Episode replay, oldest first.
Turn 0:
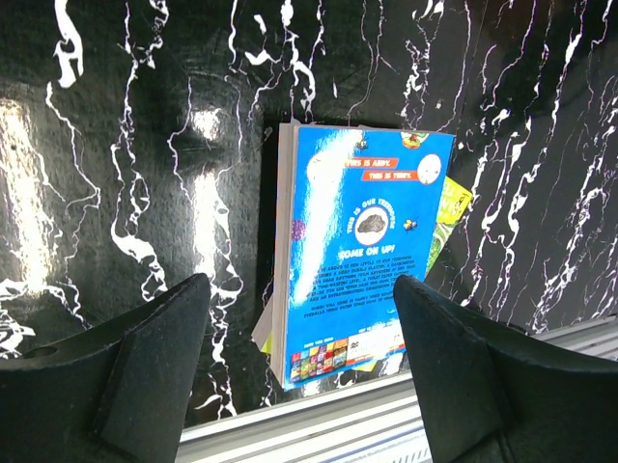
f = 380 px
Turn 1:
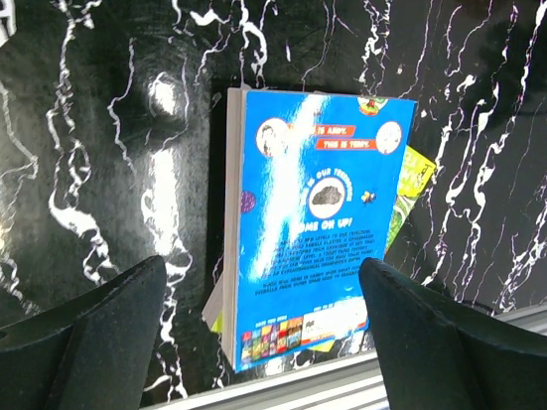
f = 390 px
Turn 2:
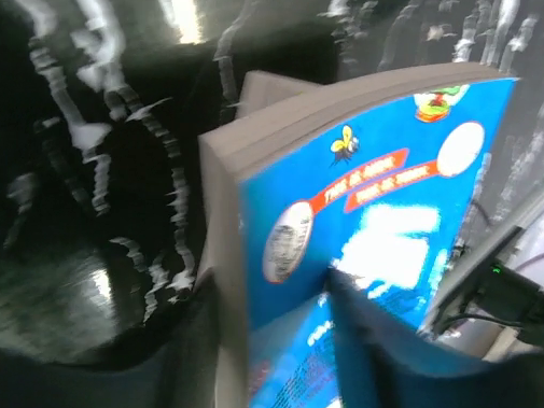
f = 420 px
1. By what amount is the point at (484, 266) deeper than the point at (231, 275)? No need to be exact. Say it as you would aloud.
Three hundred seventy-seven millimetres
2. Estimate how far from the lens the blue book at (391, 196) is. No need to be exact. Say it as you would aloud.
One hundred thirty-six millimetres
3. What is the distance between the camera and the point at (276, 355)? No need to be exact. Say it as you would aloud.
One hundred thirty-nine millimetres
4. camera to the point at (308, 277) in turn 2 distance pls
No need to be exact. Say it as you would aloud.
One hundred twenty-nine millimetres
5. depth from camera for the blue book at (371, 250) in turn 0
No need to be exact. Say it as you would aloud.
Two hundred eighty-seven millimetres
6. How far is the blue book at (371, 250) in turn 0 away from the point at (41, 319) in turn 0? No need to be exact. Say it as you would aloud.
Two hundred thirty-two millimetres
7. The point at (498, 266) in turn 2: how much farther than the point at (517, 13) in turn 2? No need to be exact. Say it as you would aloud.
Two hundred forty-four millimetres
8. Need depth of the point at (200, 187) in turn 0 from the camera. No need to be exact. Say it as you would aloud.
Two hundred sixty-one millimetres
